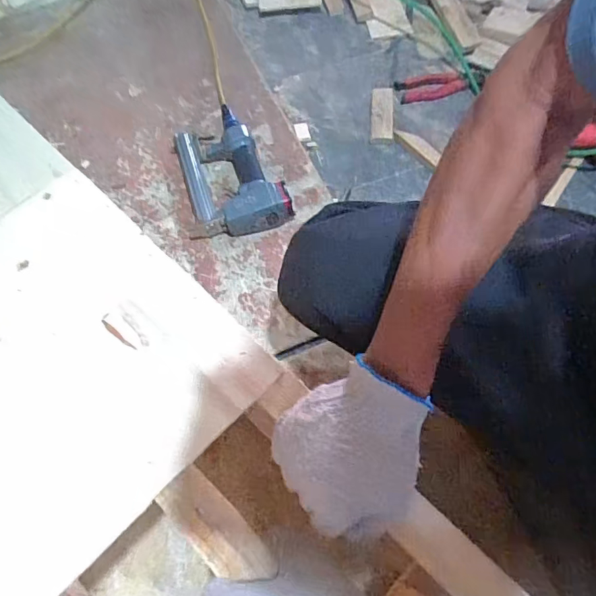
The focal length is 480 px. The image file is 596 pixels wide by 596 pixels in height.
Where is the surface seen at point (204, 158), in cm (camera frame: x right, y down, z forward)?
(-16.6, -24.8, 85.6)

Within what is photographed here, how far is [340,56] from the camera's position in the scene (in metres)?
1.00

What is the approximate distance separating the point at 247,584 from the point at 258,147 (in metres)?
0.71

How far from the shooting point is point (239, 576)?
0.35 metres

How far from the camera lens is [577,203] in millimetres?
813

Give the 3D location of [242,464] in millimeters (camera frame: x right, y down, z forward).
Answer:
(-73, 217, 629)

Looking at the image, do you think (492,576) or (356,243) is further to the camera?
(356,243)

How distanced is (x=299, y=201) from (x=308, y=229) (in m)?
0.31

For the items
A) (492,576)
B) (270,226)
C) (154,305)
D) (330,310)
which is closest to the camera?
(492,576)

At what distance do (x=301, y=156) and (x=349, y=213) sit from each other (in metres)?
0.40

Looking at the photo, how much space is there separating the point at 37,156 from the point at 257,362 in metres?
0.33

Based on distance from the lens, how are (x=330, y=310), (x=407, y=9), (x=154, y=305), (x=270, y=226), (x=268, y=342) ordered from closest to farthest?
(x=154, y=305) < (x=330, y=310) < (x=268, y=342) < (x=270, y=226) < (x=407, y=9)

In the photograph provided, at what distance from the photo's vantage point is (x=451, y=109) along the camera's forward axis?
90.8 centimetres

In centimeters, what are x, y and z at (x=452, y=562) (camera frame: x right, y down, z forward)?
(11.0, 18.9, 34.3)

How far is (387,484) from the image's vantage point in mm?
335

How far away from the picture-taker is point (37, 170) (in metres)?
0.50

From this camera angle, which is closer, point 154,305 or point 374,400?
point 374,400

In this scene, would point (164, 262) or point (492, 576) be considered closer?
point (492, 576)

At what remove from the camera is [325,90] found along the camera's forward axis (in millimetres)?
977

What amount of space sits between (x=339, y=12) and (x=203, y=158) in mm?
522

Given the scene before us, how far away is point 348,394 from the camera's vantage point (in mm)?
362

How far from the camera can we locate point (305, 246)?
50.3 cm

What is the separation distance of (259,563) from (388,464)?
0.12 meters
